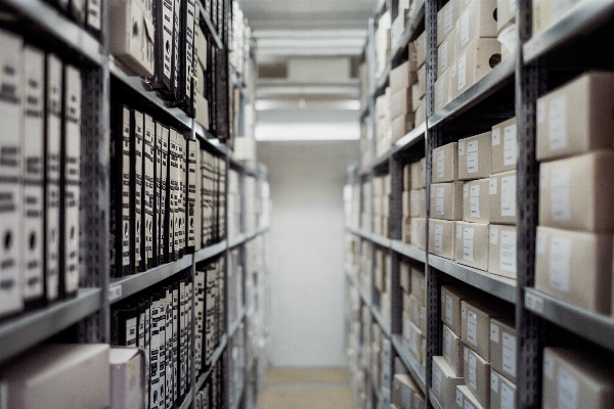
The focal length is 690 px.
physical length of the white label on box seen at (x=560, y=263) (meters): 0.075
breadth of the brown cardboard box seen at (x=575, y=267) (meters): 0.141
the binder seen at (x=34, y=174) len (meters): 0.325
camera range to the white label on box seen at (x=560, y=263) (meters): 0.978
